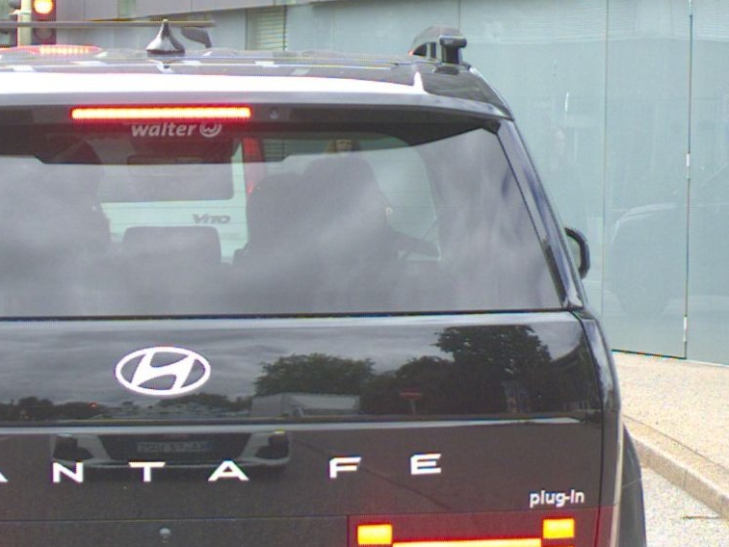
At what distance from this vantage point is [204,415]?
5886mm

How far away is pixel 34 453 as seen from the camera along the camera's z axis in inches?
227

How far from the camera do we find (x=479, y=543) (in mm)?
5906

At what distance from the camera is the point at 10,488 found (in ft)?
19.0
